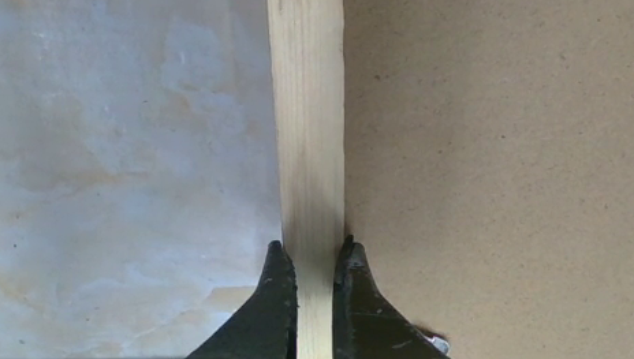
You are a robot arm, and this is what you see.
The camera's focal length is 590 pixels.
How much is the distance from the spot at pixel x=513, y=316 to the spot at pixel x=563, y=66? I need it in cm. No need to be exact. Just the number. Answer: 8
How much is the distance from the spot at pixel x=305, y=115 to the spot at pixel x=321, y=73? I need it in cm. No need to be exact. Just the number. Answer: 1
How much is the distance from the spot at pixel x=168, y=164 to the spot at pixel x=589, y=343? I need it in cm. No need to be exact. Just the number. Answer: 14
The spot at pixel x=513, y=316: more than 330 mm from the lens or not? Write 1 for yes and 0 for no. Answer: 0
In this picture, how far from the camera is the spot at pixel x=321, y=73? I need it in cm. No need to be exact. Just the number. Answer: 13
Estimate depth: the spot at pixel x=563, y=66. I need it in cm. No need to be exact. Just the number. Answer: 14
